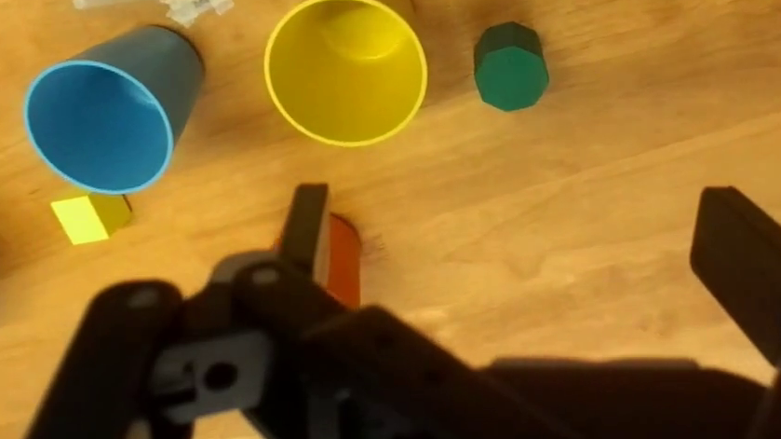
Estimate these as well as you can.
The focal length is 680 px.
Input: Which direction would be a mistaken instruction for sliding from the green block at (x=511, y=78) over to the blue cup at (x=115, y=109) in this image, left or right?
Output: right
Input: Would taping a card over the left half of the image leave the green block at (x=511, y=78) mostly uncovered?
Output: yes
Input: Which way, right or left in the camera's view, would the yellow cup at (x=347, y=71) move if kicked on the side turned toward the blue cup at (x=115, y=109)?
Output: right
